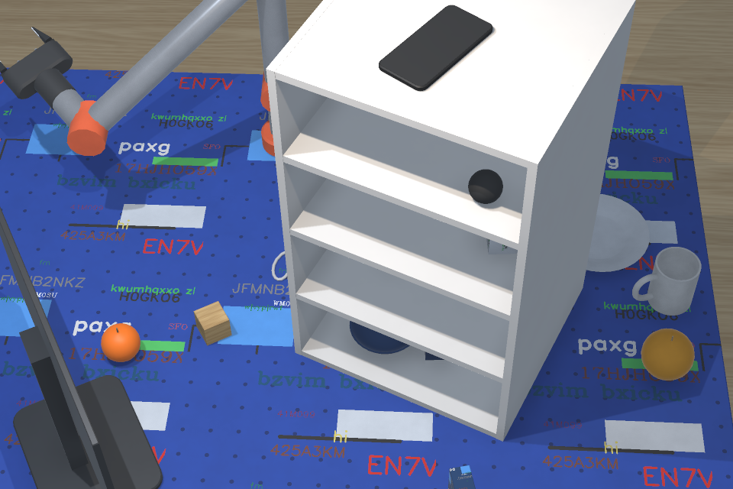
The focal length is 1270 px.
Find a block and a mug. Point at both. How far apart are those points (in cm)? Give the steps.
Block: at (212, 322), depth ≈ 196.4 cm
Mug: at (664, 285), depth ≈ 196.5 cm
Difference in the image plane ≈ 70.0 cm
Depth difference = 196.5 − 196.4 = 0.1 cm
Distance = √(difference in the image plane² + depth difference²) = √(70.0² + 0.1²) = 70.0 cm
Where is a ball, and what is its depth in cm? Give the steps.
Location: (485, 186)
Opposite edges: (473, 174), (497, 198)
Span in the image = √((497 − 473)² + (198 − 174)²) = 34 px
Physical span ≈ 4.1 cm
Distance from the camera = focal length × physical span / span in the image = 1270 × 4.1 / 34 = 153.1 cm
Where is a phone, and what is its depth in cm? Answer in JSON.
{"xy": [435, 47], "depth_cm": 153.3}
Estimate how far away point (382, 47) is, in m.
1.547
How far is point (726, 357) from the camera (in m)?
2.861
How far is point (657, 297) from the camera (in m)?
1.997
